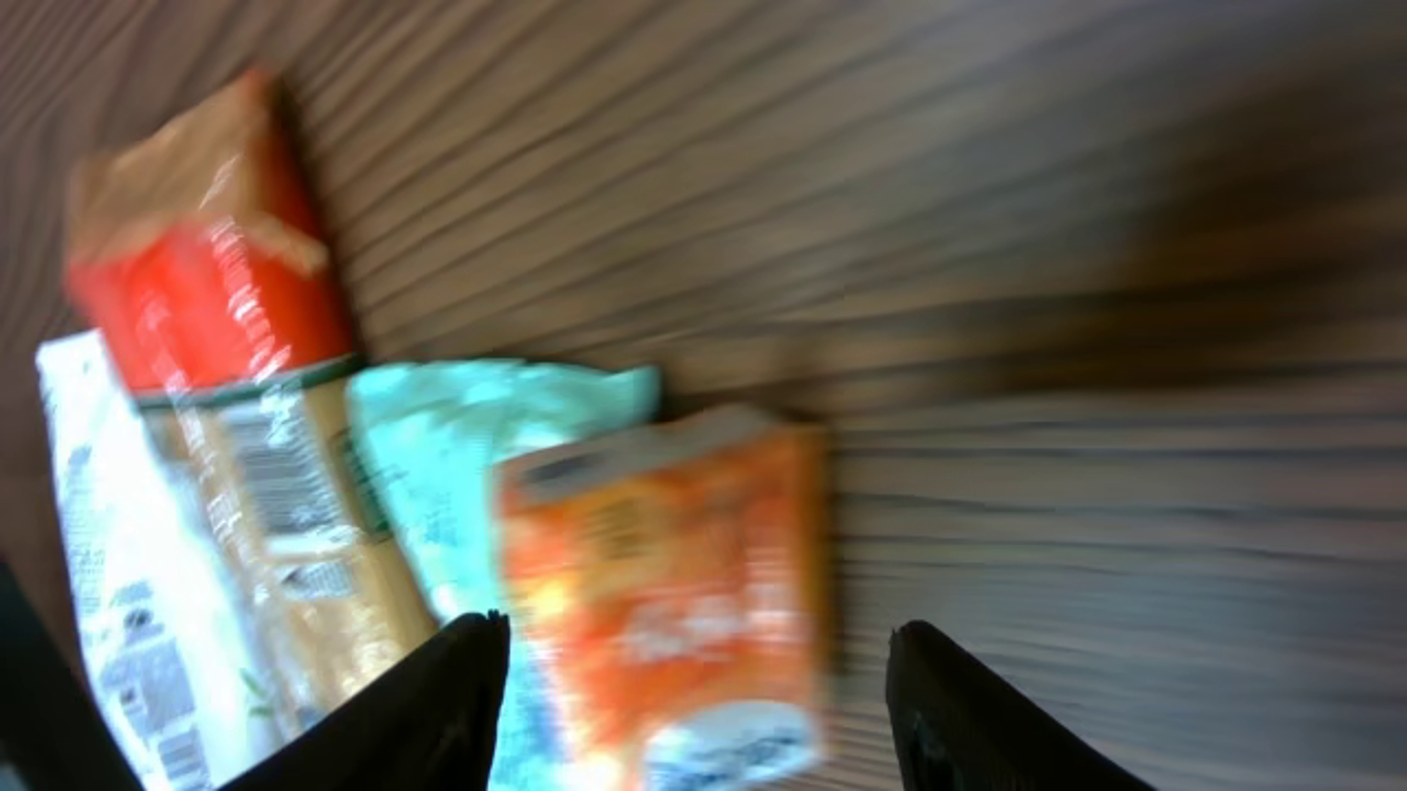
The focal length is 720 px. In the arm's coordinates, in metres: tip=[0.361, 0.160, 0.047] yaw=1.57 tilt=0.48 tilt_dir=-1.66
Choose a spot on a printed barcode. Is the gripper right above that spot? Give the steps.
Printed barcode: pixel (280, 460)
Going straight down, the gripper lands at: (789, 529)
Gap right in the image: about -0.140 m
Gap up in the image: about -0.019 m, after correcting for the viewing angle (in raw pixels, the point is above the landing spot)
Image right, in the arm's axes = (cos(yaw), sin(yaw)) = (cos(1.57), sin(1.57)) = (0.001, 1.000)
Image up, in the arm's axes = (-sin(yaw), cos(yaw)) = (-1.000, 0.001)
Move = gap right * image right + gap up * image up = -0.140 * (0.001, 1.000) + (-0.019) * (-1.000, 0.001) = (0.019, -0.140) m
Target = tip + move = (0.361, 0.160) + (0.019, -0.140) = (0.380, 0.020) m
Distance to move = sqrt(0.019^2 + (-0.140)^2) = 0.141 m
Lined up (within 0.02 m)? 0.141 >= 0.02, so no
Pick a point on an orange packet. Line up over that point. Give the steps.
Orange packet: pixel (662, 515)
Going straight down, the gripper lands at: (789, 529)
Gap right in the image: about -0.016 m
Gap up in the image: about 0.007 m
Image right, in the arm's axes = (cos(yaw), sin(yaw)) = (cos(1.57), sin(1.57)) = (0.001, 1.000)
Image up, in the arm's axes = (-sin(yaw), cos(yaw)) = (-1.000, 0.001)
Move = gap right * image right + gap up * image up = -0.016 * (0.001, 1.000) + 0.007 * (-1.000, 0.001) = (-0.007, -0.016) m
Target = tip + move = (0.361, 0.160) + (-0.007, -0.016) = (0.354, 0.144) m
Distance to move = sqrt((-0.007)^2 + (-0.016)^2) = 0.017 m
Lined up before the move (within 0.02 m)? 0.017 < 0.02, so yes
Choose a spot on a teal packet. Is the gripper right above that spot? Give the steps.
Teal packet: pixel (447, 418)
Going straight down, the gripper lands at: (789, 529)
Gap right in the image: about -0.081 m
Gap up in the image: about 0.003 m
Image right, in the arm's axes = (cos(yaw), sin(yaw)) = (cos(1.57), sin(1.57)) = (0.001, 1.000)
Image up, in the arm's axes = (-sin(yaw), cos(yaw)) = (-1.000, 0.001)
Move = gap right * image right + gap up * image up = -0.081 * (0.001, 1.000) + 0.003 * (-1.000, 0.001) = (-0.003, -0.081) m
Target = tip + move = (0.361, 0.160) + (-0.003, -0.081) = (0.358, 0.079) m
Distance to move = sqrt((-0.003)^2 + (-0.081)^2) = 0.081 m
Lined up (within 0.02 m)? 0.081 >= 0.02, so no
